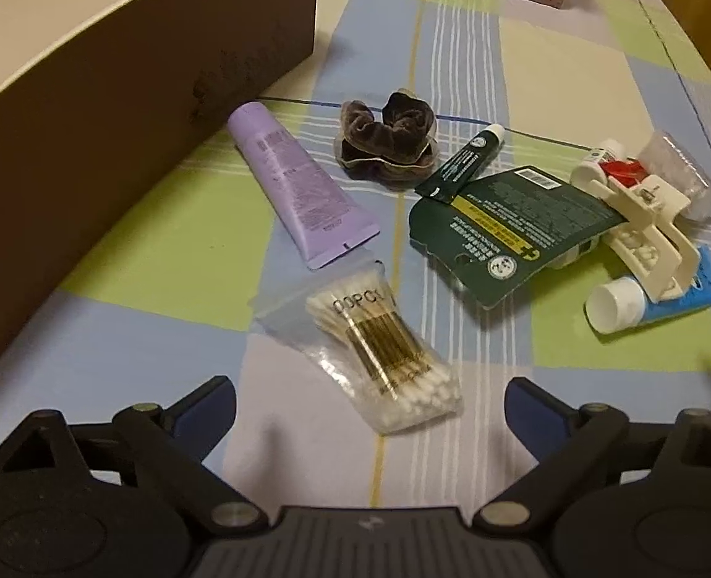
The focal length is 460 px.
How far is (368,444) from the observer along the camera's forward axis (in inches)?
8.06

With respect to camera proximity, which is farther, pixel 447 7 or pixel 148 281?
pixel 447 7

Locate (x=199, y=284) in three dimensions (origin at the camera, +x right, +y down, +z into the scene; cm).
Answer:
(-8.3, -0.2, 23.5)

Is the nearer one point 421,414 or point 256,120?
point 421,414

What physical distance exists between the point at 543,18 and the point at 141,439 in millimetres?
500

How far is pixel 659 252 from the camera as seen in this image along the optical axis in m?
0.206

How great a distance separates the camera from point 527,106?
0.322 metres

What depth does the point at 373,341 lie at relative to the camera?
19.6cm

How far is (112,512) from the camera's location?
0.056 meters

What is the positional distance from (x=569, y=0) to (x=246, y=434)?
55.1 cm

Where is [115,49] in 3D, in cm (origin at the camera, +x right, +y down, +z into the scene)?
(-11.5, -11.1, 17.5)

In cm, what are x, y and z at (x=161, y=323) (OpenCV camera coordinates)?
(-10.1, 1.8, 22.4)

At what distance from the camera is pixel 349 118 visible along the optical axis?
255 millimetres

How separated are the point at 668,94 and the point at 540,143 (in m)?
0.214

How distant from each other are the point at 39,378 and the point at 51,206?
90 mm

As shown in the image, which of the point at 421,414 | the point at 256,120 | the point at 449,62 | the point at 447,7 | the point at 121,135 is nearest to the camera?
the point at 421,414

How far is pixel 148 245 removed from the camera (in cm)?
24.4

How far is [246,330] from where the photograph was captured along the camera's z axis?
0.741 feet

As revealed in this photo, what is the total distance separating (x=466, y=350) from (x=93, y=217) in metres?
0.217

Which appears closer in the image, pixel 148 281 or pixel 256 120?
pixel 148 281

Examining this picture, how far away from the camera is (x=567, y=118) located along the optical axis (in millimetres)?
321

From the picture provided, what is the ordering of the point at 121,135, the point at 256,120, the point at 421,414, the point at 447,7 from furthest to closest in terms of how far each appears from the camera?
the point at 447,7 → the point at 256,120 → the point at 121,135 → the point at 421,414

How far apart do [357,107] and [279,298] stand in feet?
0.399
